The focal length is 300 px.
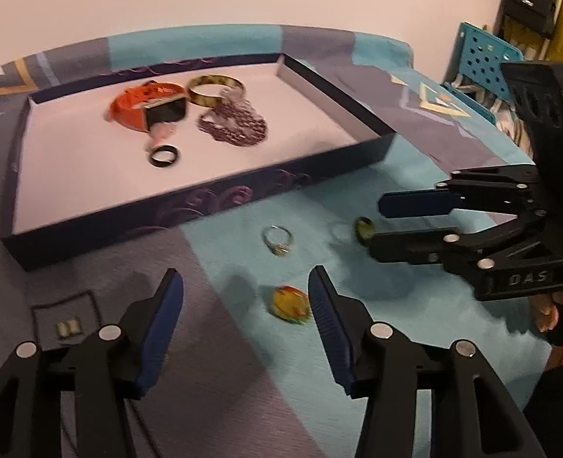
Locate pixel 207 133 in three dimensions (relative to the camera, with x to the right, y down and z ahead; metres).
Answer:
(-0.061, -0.079, 0.235)

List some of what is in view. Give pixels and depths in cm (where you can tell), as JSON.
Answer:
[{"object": "yellow-orange bead", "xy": [290, 305], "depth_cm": 14.9}, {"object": "tortoise bangle", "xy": [215, 88]}, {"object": "silver ring", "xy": [277, 238]}, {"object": "orange watch", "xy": [144, 109], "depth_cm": 20.4}, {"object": "dark blue tray", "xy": [203, 207], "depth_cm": 17.3}, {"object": "purple bead bracelet", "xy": [235, 126]}]

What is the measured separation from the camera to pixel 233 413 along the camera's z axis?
116 mm

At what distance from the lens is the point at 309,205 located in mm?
208

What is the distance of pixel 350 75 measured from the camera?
0.383 metres

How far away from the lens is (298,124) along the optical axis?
271 millimetres

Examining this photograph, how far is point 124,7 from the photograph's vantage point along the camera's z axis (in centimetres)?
25.0

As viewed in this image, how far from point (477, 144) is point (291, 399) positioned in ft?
1.317

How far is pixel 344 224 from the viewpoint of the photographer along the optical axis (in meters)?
0.204

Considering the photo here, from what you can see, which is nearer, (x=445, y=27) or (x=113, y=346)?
(x=113, y=346)

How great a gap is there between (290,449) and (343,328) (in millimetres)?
76

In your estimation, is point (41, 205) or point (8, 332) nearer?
point (8, 332)

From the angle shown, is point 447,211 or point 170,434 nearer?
point 170,434

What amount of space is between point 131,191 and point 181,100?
97 mm

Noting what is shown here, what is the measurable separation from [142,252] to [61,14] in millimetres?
315

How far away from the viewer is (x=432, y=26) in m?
0.575

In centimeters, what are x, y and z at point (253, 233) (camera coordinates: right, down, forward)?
(-1.7, 0.3, 18.4)

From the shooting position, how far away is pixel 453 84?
771 mm
